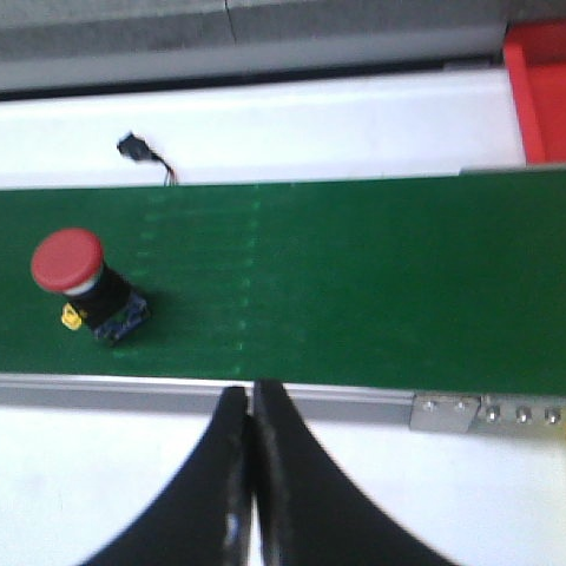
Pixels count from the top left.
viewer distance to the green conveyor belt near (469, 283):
33.1 cm
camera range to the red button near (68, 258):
30.7 cm
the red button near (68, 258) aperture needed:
3.7 cm
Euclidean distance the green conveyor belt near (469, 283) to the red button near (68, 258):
22.2 cm
